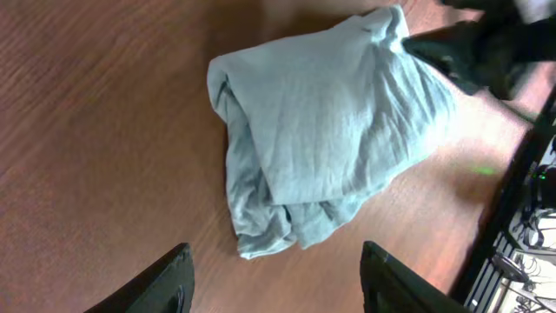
For the fingertips to be even with the cloth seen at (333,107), the arm must advance 7 inches.
With respect to the fingers, the cloth is located on the right.
